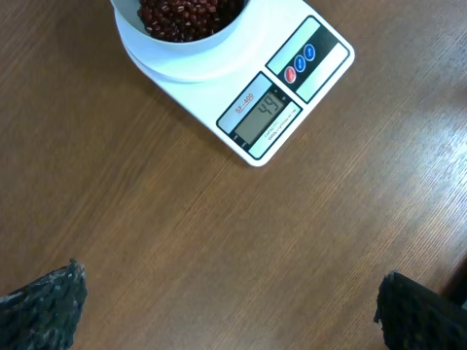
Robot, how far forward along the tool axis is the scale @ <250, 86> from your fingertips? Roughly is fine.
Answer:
0.24 m
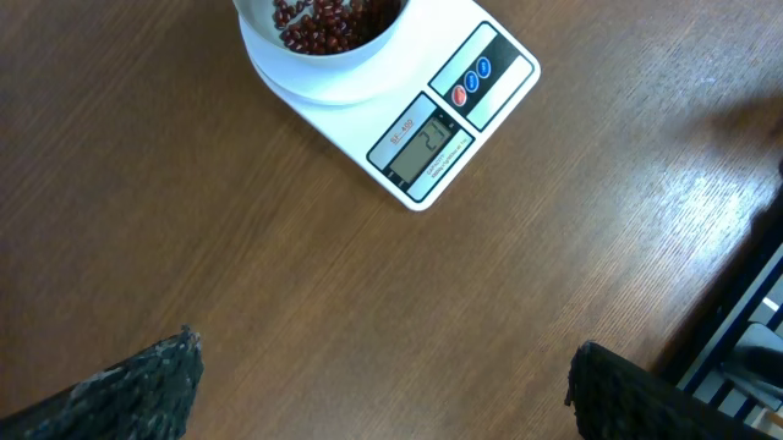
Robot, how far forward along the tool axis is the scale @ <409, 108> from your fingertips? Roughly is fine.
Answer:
0.24 m
